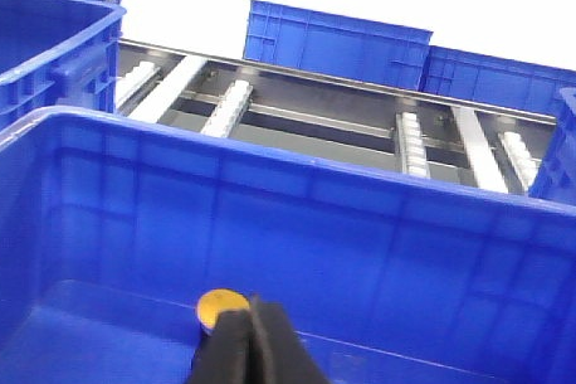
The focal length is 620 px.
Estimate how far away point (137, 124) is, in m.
0.468
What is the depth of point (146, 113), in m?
0.879
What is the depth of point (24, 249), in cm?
46.7
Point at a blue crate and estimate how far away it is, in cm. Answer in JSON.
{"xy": [336, 45], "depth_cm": 147.2}
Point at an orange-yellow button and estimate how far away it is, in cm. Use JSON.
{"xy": [221, 299], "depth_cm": 43.3}
